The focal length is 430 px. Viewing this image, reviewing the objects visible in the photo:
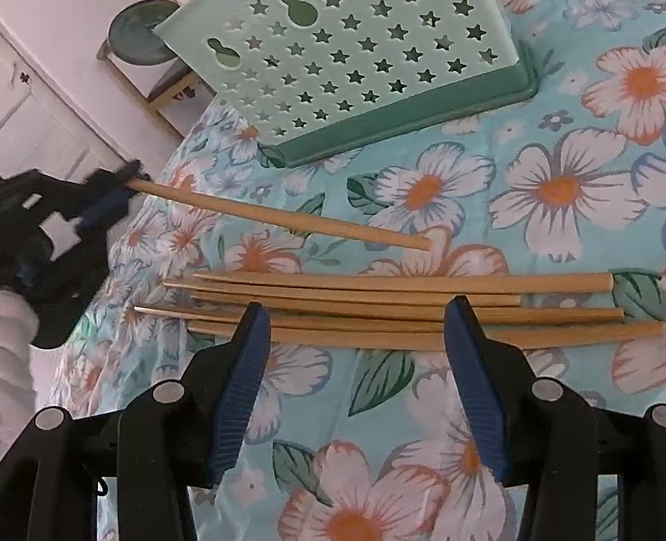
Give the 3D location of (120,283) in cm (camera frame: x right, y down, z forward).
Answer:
(-18.8, 1.7, 34.4)

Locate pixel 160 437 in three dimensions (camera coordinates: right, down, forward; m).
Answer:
(-0.031, 0.031, 0.069)

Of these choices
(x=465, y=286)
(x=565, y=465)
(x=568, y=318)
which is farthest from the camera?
(x=465, y=286)

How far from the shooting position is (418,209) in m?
0.20

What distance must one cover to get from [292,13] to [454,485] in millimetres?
223

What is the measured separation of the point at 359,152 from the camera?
10.11 inches

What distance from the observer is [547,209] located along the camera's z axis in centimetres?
15.7

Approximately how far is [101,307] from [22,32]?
1.71 m

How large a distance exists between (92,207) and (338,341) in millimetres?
175

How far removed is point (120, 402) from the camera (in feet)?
0.81

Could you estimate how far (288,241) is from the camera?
0.24 meters

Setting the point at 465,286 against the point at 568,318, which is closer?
the point at 568,318

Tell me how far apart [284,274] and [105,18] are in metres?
1.88

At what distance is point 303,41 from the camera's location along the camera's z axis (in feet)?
0.67

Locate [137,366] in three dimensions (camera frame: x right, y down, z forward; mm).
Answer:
(-132, 69, 264)

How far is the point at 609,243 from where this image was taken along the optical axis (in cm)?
13.3

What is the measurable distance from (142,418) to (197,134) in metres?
0.42

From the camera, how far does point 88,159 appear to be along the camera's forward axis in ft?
5.43

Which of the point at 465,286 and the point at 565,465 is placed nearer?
the point at 565,465

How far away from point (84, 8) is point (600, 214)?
2.01 m

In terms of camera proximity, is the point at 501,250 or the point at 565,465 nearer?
the point at 565,465

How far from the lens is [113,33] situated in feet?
0.65

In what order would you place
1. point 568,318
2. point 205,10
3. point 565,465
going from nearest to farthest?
1. point 565,465
2. point 568,318
3. point 205,10
